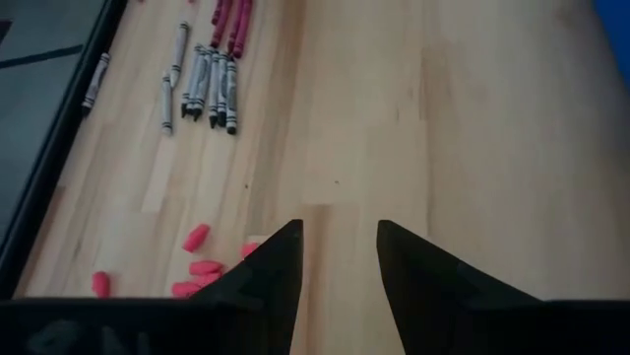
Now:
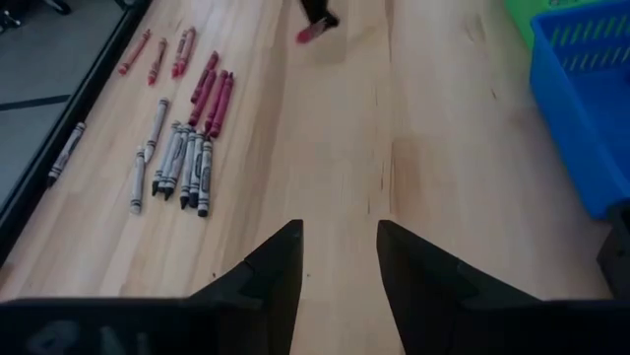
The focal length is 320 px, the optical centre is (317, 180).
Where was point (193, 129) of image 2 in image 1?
[216, 51]
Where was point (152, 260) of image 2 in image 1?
[187, 177]
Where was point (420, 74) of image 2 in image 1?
out of view
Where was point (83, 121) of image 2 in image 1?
[107, 52]
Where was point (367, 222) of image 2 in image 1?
[396, 131]
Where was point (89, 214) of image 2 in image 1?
[124, 139]
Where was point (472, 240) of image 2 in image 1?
[506, 143]
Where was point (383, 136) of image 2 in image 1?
[413, 44]
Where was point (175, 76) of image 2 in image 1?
[192, 2]
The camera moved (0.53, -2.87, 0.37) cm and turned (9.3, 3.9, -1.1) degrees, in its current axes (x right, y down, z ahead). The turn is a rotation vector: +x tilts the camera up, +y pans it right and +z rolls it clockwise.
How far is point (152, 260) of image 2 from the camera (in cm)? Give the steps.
In image 1: (187, 177)
Lens distortion: small
With the camera's turn undone = (187, 177) rotated by (-9.3, -3.9, 1.1) degrees = (159, 227)
Shift in y = 227 - 260 = -33 px
Pixels from centre = 227 - 180 = 47 px
Depth = (focal length * move down - pixels from centre * move ahead) / shift = (320 * (-2.87) - 47 * 0.37) / (-33) = (-918.4 - 17.39) / (-33) = -935.79 / (-33) = 28.4 cm
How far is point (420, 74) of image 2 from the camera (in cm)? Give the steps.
In image 1: out of view, so can't triangulate
Depth: about 30.6 cm
